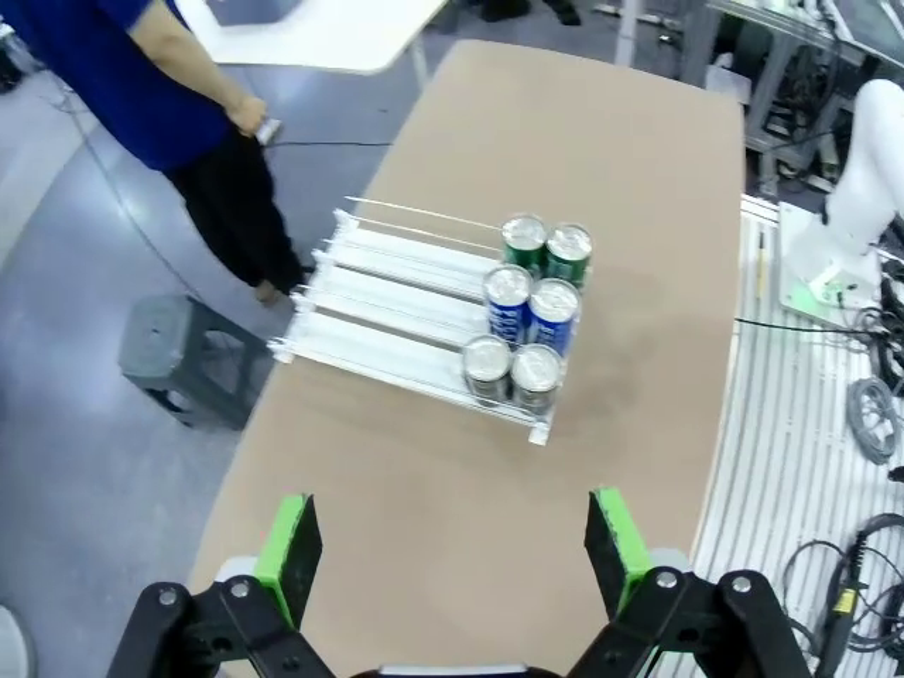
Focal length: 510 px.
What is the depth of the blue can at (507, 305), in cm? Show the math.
Real size ≈ 4.3 cm
Opposite edges: (486, 305), (527, 305)
Size in pixels = 527 - 486 = 41 px
Depth = focal length × real size / size in pixels = 510 × 4.3 / 41 = 53.5 cm
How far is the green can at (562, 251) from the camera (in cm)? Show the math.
Real size ≈ 4.9 cm
Opposite edges: (547, 247), (589, 259)
Size in pixels = √((589 - 547)² + (259 - 247)²) = 44 px
Depth = focal length × real size / size in pixels = 510 × 4.9 / 44 = 56.8 cm
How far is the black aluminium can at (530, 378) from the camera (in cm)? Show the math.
Real size ≈ 4.9 cm
Opposite edges: (512, 378), (560, 378)
Size in pixels = 560 - 512 = 48 px
Depth = focal length × real size / size in pixels = 510 × 4.9 / 48 = 52.1 cm
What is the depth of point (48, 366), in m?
1.791
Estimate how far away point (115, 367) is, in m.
1.743
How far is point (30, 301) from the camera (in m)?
1.962
